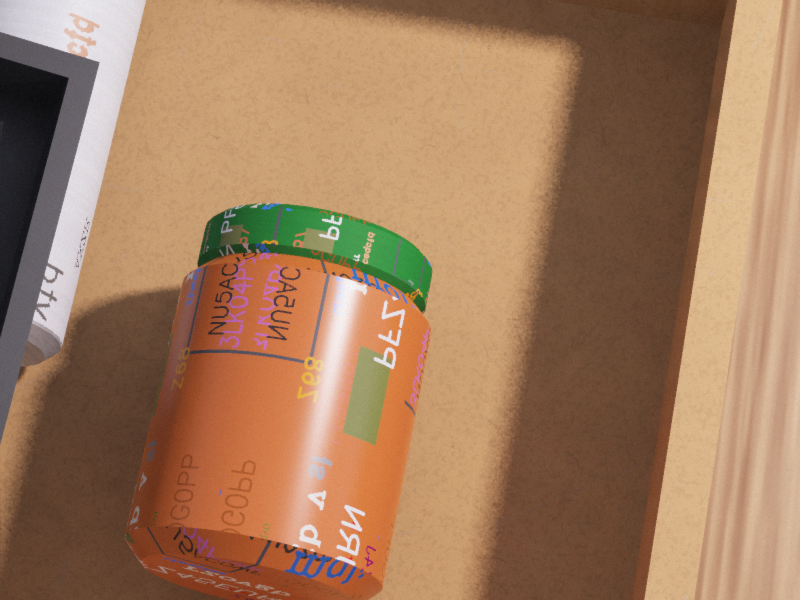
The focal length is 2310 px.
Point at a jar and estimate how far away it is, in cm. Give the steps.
Pixel: (284, 408)
Edge pixels: (160, 381), (412, 431)
Span in pixels = √((412 - 160)² + (431 - 381)²) = 257 px
True span ≈ 7.2 cm
Depth = focal length × true span / span in pixels = 2310 × 7.2 / 257 = 64.7 cm
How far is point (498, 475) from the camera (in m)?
0.69
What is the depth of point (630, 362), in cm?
70.2
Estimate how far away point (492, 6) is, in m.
0.74
